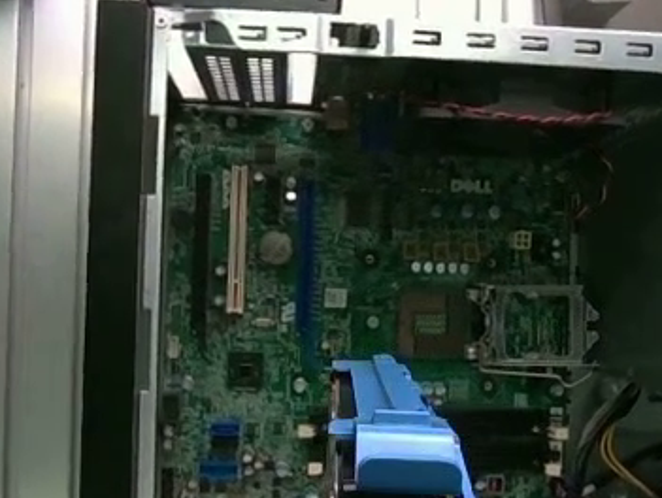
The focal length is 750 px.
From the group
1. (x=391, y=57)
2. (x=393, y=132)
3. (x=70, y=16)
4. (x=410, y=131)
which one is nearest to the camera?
(x=391, y=57)

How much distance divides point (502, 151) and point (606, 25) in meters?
0.143

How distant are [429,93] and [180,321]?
0.211m

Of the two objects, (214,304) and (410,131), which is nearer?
(410,131)

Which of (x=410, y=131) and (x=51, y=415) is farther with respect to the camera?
(x=51, y=415)

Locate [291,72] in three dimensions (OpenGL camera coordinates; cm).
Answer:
(-2.0, 9.0, -38.2)

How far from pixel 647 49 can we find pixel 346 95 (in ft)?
0.546

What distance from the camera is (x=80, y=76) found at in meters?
0.463

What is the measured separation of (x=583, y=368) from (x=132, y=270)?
11.17 inches

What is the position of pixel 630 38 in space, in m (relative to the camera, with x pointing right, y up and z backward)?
(0.122, 0.086, -0.301)

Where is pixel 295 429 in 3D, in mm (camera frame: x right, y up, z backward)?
(-21, -107, -444)

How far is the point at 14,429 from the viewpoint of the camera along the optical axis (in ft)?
1.487

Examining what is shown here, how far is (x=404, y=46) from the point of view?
29.7cm

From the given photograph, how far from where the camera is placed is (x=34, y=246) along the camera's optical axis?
45.8 centimetres

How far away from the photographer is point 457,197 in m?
0.455

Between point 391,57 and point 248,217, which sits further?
point 248,217

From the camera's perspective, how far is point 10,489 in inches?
17.82

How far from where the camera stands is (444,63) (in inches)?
11.84

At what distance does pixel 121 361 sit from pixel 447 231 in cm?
23.2

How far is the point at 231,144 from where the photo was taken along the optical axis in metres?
0.447

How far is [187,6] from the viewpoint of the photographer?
33.6 centimetres

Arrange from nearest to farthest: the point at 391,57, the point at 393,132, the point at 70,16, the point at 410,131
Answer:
the point at 391,57 → the point at 410,131 → the point at 393,132 → the point at 70,16

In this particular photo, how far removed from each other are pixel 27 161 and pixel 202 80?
0.137 m
